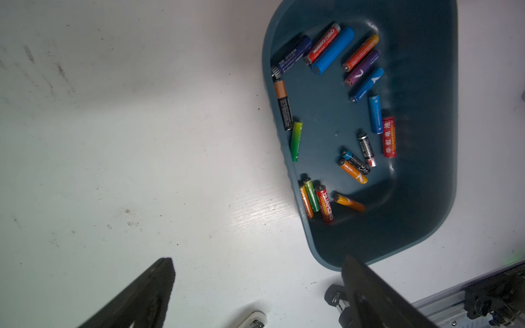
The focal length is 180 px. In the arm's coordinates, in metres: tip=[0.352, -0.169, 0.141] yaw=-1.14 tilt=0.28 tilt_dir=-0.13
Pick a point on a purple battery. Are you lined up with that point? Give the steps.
Purple battery: at (363, 66)
Where the gripper would land: (243, 181)
Offset right in the image ≈ 0.132 m
Offset up in the image ≈ 0.119 m
Image right, in the arm's axes = (cos(yaw), sin(yaw)) = (cos(-1.14), sin(-1.14)) = (0.418, -0.909)
Image up, in the arm's axes = (-sin(yaw), cos(yaw)) = (0.909, 0.418)
Move = offset right × image right + offset up × image up = 0.132 × (0.418, -0.909) + 0.119 × (0.909, 0.418) = (0.163, -0.070) m
Target = tip + move = (0.352, -0.169) + (0.163, -0.070) = (0.515, -0.239) m
Length of the move = √(0.163² + (-0.070)²) = 0.177 m
Lined up (within 0.02 m)? 0.177 ≥ 0.02, so no
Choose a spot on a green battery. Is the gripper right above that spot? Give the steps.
Green battery: at (314, 201)
Where the gripper would land: (243, 181)
Offset right in the image ≈ 0.088 m
Offset up in the image ≈ -0.027 m
Image right, in the arm's axes = (cos(yaw), sin(yaw)) = (cos(-1.14), sin(-1.14)) = (0.418, -0.909)
Image up, in the arm's axes = (-sin(yaw), cos(yaw)) = (0.909, 0.418)
Move = offset right × image right + offset up × image up = 0.088 × (0.418, -0.909) + (-0.027) × (0.909, 0.418) = (0.012, -0.091) m
Target = tip + move = (0.352, -0.169) + (0.012, -0.091) = (0.364, -0.260) m
Length of the move = √(0.012² + (-0.091)²) = 0.092 m
Lined up (within 0.02 m)? 0.092 ≥ 0.02, so no
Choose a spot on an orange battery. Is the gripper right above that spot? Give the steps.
Orange battery: at (345, 165)
Where the gripper would land: (243, 181)
Offset right in the image ≈ 0.123 m
Offset up in the image ≈ 0.015 m
Image right, in the arm's axes = (cos(yaw), sin(yaw)) = (cos(-1.14), sin(-1.14)) = (0.418, -0.909)
Image up, in the arm's axes = (-sin(yaw), cos(yaw)) = (0.909, 0.418)
Move = offset right × image right + offset up × image up = 0.123 × (0.418, -0.909) + 0.015 × (0.909, 0.418) = (0.065, -0.106) m
Target = tip + move = (0.352, -0.169) + (0.065, -0.106) = (0.417, -0.275) m
Length of the move = √(0.065² + (-0.106)²) = 0.124 m
Lined up (within 0.02 m)? 0.124 ≥ 0.02, so no
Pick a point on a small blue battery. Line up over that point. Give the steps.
Small blue battery: at (340, 43)
Where the gripper would land: (243, 181)
Offset right in the image ≈ 0.101 m
Offset up in the image ≈ 0.138 m
Image right, in the arm's axes = (cos(yaw), sin(yaw)) = (cos(-1.14), sin(-1.14)) = (0.418, -0.909)
Image up, in the arm's axes = (-sin(yaw), cos(yaw)) = (0.909, 0.418)
Move = offset right × image right + offset up × image up = 0.101 × (0.418, -0.909) + 0.138 × (0.909, 0.418) = (0.168, -0.034) m
Target = tip + move = (0.352, -0.169) + (0.168, -0.034) = (0.520, -0.203) m
Length of the move = √(0.168² + (-0.034)²) = 0.171 m
Already lined up (within 0.02 m)? 0.171 ≥ 0.02, so no
